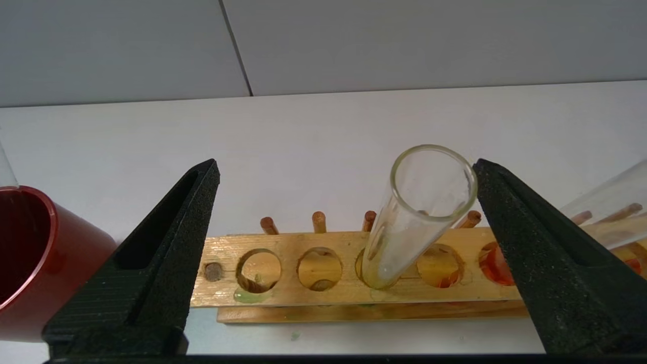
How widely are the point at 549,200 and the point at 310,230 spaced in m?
0.201

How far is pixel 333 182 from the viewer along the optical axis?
287 mm

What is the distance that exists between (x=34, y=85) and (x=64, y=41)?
0.082m

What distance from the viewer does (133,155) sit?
0.314 metres

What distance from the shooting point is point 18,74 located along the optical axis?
314 millimetres

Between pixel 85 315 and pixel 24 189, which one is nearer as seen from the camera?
pixel 85 315

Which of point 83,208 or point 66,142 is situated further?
point 66,142

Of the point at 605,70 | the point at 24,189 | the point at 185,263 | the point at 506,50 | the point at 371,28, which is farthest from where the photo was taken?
the point at 605,70

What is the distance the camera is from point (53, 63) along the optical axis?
0.995 ft

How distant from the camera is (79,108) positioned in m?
0.349

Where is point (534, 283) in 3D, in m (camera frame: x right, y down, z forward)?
(0.056, 0.027, 0.084)

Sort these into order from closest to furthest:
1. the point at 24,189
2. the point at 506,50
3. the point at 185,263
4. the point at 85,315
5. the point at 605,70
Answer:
the point at 85,315 → the point at 185,263 → the point at 24,189 → the point at 506,50 → the point at 605,70

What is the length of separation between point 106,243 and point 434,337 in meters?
0.239

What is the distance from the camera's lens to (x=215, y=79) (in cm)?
32.2

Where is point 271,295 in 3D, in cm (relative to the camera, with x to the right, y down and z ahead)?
(-2.3, 5.6, 15.7)

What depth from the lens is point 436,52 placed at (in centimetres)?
29.8

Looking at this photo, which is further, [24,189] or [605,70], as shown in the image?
[605,70]

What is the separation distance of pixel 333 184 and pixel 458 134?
0.130 meters

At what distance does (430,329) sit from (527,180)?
0.155m

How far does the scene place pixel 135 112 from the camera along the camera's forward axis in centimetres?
34.1

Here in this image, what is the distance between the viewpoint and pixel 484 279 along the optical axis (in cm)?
15.5

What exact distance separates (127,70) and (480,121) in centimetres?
34.4

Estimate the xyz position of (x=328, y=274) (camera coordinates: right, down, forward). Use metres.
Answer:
(0.004, 0.048, 0.165)
